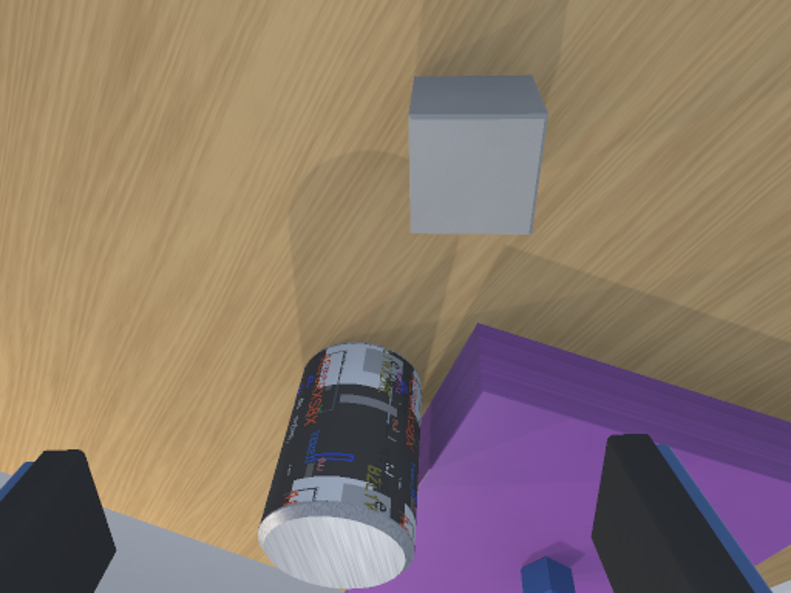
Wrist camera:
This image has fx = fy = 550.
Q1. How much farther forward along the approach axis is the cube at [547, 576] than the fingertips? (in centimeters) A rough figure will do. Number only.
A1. 16

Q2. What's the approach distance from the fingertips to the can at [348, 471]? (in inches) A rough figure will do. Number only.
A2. 4

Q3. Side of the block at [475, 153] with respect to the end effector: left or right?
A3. right

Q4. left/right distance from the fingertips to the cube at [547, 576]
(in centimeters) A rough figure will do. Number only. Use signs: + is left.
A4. -11

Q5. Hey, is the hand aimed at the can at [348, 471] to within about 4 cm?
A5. Nope

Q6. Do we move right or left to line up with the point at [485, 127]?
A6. right

